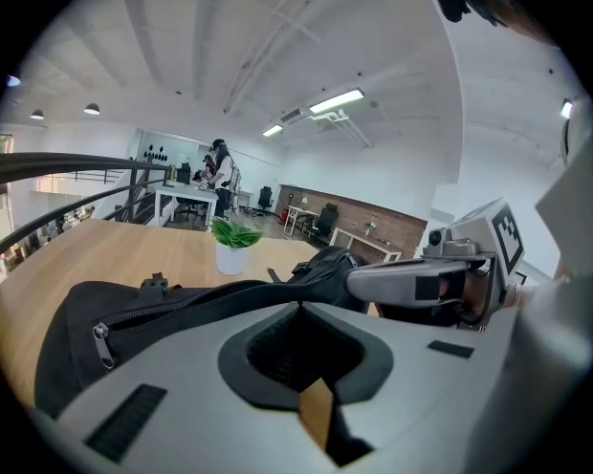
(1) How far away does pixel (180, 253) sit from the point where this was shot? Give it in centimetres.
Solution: Relative to the camera, pixel (180, 253) sits at a depth of 38.9cm.
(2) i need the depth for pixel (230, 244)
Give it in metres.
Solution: The range from the camera to pixel (230, 244) is 0.346m.
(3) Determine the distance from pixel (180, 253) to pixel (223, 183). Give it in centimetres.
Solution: The real-world distance between pixel (180, 253) and pixel (223, 183) is approximately 205.8cm.
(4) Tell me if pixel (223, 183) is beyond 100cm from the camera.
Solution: yes
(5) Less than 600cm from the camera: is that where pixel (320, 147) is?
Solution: yes
